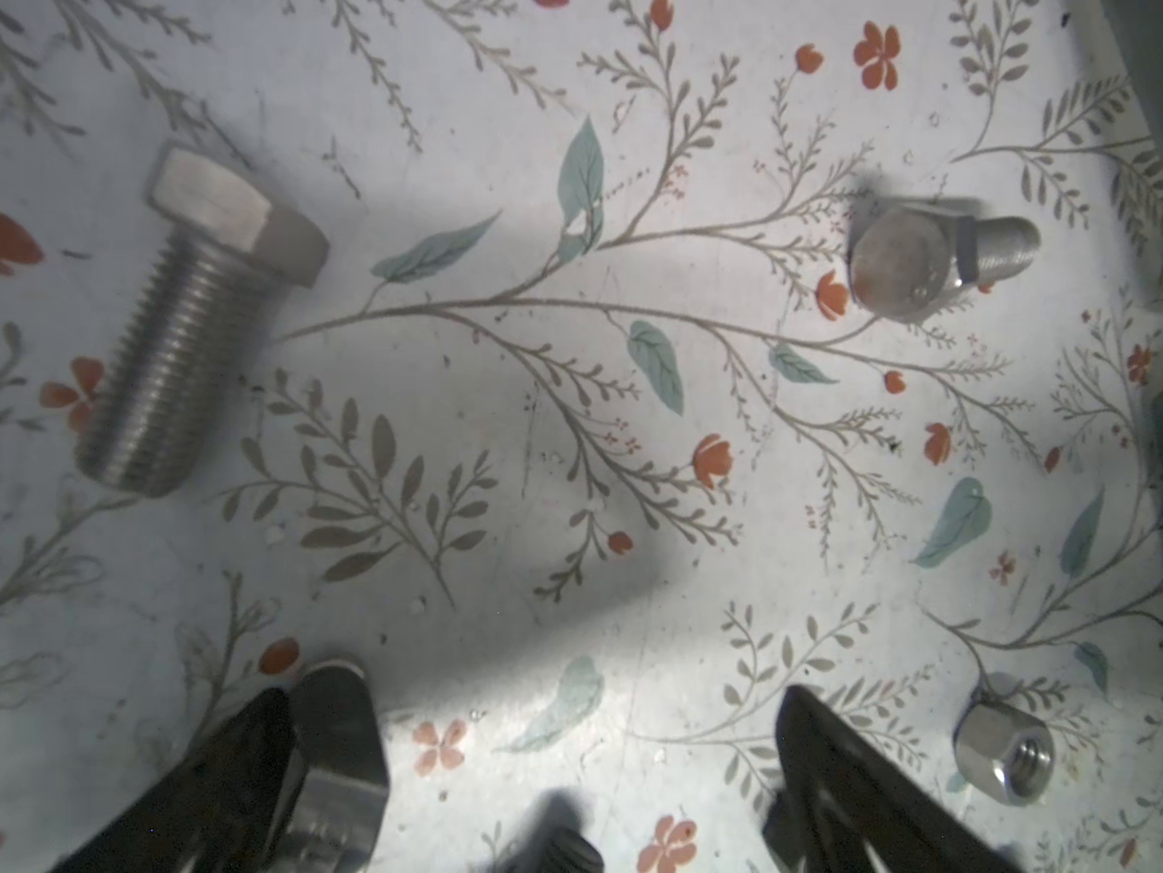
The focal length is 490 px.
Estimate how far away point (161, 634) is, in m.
0.091
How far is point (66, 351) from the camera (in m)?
0.084
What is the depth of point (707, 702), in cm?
12.6
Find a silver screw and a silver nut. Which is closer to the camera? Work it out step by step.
Silver screw: pixel (927, 252), depth: about 11.3 cm
Silver nut: pixel (1005, 753), depth: about 14.3 cm
Depths: 11.3 < 14.3
Closer to the camera: silver screw
